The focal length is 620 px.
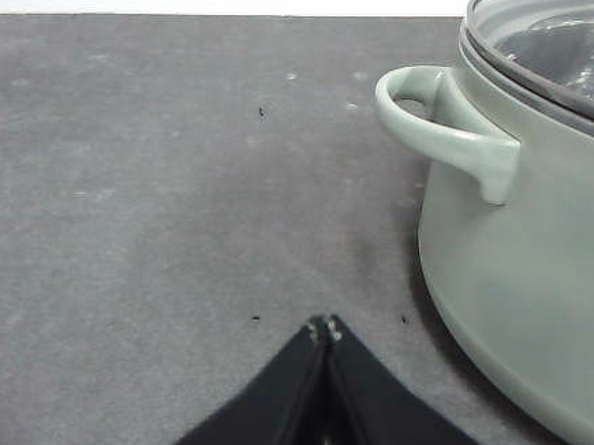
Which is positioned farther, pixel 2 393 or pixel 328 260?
pixel 328 260

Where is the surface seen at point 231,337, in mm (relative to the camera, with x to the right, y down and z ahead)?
(-31, 55, 297)

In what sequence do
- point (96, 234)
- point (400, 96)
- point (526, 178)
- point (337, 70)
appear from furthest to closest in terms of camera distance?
1. point (337, 70)
2. point (96, 234)
3. point (400, 96)
4. point (526, 178)

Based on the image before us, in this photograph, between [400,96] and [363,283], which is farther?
[363,283]

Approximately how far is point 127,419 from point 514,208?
174 millimetres

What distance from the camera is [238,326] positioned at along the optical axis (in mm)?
302

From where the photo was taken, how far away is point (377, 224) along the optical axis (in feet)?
1.224

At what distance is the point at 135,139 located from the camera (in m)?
0.465

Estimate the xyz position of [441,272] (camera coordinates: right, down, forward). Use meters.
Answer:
(0.063, 0.022, 0.267)

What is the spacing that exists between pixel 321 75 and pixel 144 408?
1.274 ft

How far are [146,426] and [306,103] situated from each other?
1.088 feet

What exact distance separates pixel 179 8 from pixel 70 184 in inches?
15.78

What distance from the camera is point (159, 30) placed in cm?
68.6

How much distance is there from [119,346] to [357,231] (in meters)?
0.149

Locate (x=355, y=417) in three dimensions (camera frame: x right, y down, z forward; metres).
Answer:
(0.008, 0.028, 0.088)

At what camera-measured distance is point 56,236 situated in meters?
0.363

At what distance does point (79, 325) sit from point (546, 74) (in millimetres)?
260

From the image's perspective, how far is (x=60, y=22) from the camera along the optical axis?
0.710 metres

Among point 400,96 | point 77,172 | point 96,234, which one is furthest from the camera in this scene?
point 77,172

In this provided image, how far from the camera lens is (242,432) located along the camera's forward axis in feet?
0.279

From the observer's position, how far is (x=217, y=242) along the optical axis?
1.179 feet

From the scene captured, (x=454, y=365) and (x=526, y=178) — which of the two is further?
(x=454, y=365)

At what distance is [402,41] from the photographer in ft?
2.148
